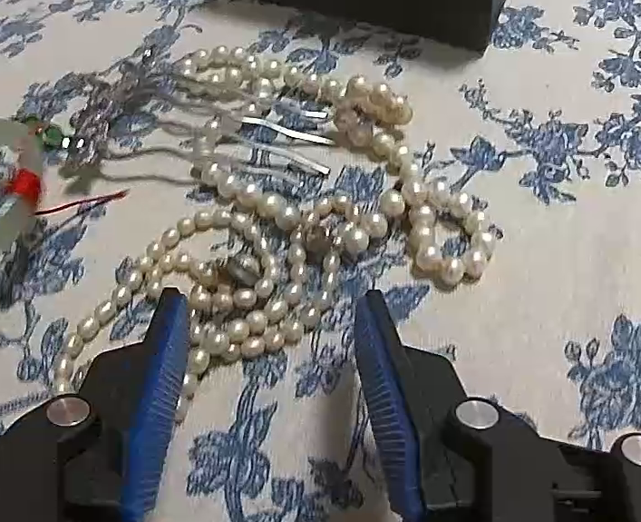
Along the camera's viewing axis, the pearls @ [321, 220] is 17 cm out.
Measured from the camera, the point at [409, 121] is 19 cm away.
Comparing the point at [477, 382] with the point at [402, 18], the nearer to the camera is the point at [477, 382].
